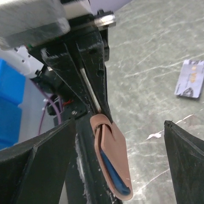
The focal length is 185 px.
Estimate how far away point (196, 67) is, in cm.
43.4
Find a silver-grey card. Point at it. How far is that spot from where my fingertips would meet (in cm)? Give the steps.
Where the fingertips would meet: pixel (118, 124), depth ~ 14.9 cm
Silver-grey card: pixel (191, 78), depth ~ 42.6 cm
Forward = object depth - fingertip depth = 42.6 - 14.9 = 27.7 cm
Right of the fingertips ~ 15.9 cm
Down from the fingertips ~ -7.1 cm
Total distance = sqrt(forward**2 + right**2 + down**2) = sqrt(27.7**2 + 15.9**2 + (-7.1)**2) = 32.7 cm
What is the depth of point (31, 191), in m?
0.082
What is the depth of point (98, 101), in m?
0.211
